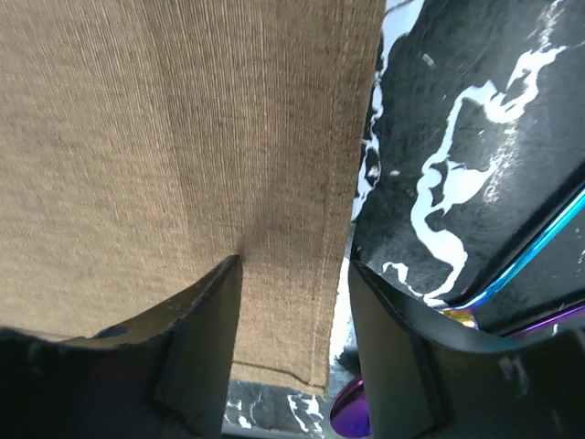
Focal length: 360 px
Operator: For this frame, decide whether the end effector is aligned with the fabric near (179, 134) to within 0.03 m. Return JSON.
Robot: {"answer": false}
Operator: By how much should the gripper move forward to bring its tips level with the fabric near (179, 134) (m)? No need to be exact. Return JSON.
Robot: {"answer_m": 0.02}
